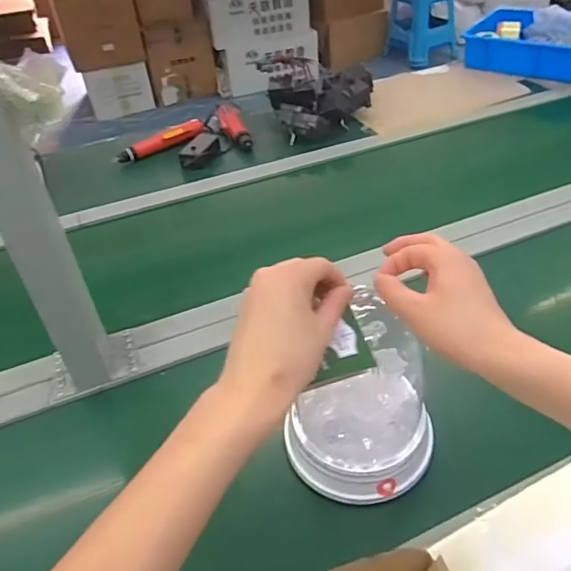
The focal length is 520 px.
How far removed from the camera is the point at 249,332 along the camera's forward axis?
1.208ft

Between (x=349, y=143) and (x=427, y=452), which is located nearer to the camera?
(x=427, y=452)

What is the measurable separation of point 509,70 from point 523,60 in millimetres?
43

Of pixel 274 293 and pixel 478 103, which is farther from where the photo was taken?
pixel 478 103

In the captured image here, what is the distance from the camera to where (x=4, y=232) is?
492mm

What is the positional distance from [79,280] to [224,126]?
64.2 centimetres

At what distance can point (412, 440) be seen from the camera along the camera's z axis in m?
0.533

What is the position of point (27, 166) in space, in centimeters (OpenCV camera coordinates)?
(-24.8, -11.5, 49.8)

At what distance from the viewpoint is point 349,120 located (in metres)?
1.140

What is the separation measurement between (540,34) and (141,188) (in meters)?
1.144

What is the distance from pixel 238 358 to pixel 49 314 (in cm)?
29.9

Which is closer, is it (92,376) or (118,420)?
(92,376)

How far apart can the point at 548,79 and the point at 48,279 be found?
4.113ft

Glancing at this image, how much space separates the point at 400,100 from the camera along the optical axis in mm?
1215

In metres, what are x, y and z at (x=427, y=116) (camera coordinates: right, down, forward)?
(0.346, -0.411, 1.216)

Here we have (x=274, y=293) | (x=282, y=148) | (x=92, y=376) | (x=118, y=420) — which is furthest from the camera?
(x=282, y=148)

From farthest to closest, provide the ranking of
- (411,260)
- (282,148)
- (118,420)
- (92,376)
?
1. (282,148)
2. (118,420)
3. (92,376)
4. (411,260)

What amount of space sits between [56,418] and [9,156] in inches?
13.92

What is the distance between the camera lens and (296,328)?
0.366 metres

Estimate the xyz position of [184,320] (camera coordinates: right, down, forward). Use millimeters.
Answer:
(-140, 46, 741)

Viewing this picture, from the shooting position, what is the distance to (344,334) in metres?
0.423

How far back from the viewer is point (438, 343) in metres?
0.384

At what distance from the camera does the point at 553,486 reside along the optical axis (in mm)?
581
